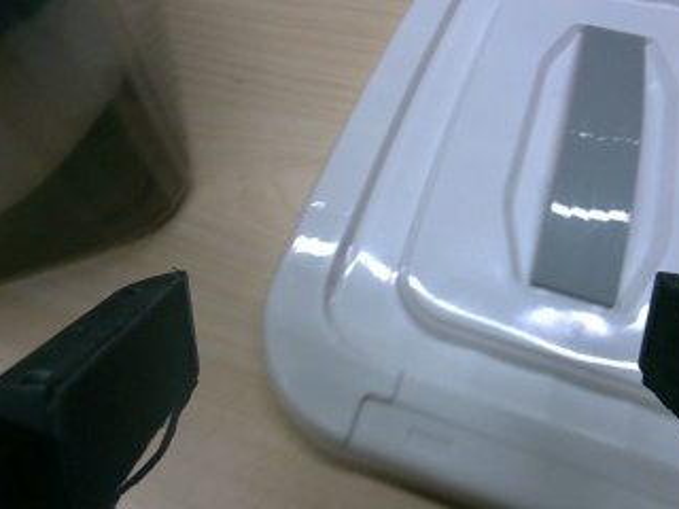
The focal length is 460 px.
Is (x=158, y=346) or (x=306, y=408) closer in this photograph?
(x=158, y=346)

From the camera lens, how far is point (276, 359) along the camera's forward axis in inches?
5.09

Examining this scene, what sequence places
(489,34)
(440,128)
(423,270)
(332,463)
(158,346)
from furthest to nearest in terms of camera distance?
(489,34) > (440,128) > (423,270) > (332,463) > (158,346)

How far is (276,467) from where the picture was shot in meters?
0.125

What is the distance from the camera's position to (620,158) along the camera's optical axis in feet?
0.519

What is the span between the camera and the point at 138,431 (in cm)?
7.1

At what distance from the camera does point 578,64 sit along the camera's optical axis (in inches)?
6.99

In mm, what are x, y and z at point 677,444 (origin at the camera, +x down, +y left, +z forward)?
(51, -91, 116)

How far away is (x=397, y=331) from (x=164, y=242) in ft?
0.279

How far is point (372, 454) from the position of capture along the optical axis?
122mm

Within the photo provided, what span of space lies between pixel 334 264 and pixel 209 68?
118 mm

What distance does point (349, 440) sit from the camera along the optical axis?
0.408ft

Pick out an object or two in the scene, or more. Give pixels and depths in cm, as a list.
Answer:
- white lid [586,244]: 14.5 cm

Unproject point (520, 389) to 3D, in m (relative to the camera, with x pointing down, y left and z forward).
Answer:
(0.038, -0.052, 0.127)

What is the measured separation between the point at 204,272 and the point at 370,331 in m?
0.058

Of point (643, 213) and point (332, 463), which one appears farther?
point (643, 213)

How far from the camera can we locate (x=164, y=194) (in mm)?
163

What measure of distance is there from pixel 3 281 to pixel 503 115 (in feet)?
0.599
